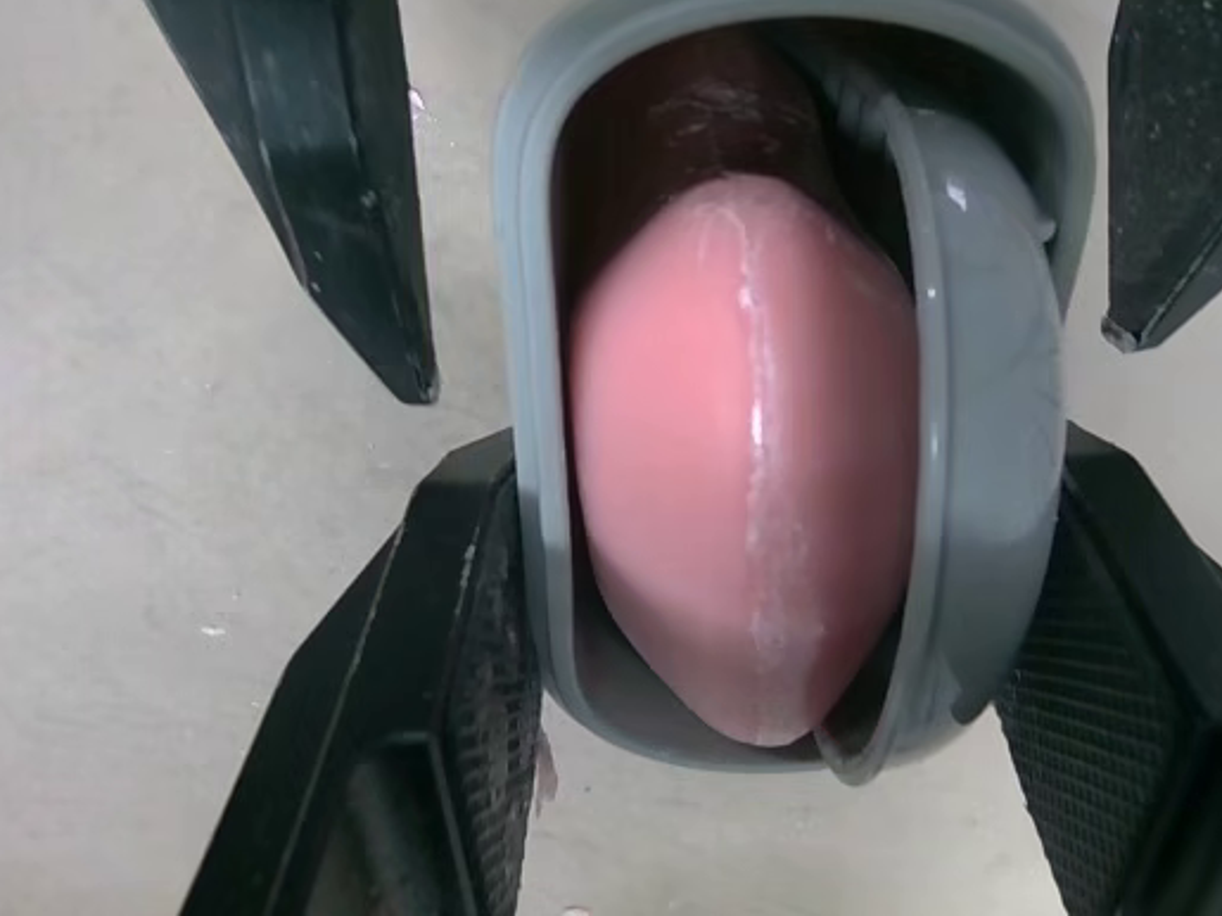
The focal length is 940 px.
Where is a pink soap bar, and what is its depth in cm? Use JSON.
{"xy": [746, 335], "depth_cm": 6.1}
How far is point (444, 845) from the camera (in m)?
0.062
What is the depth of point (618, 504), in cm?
6.8
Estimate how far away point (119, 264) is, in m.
0.146
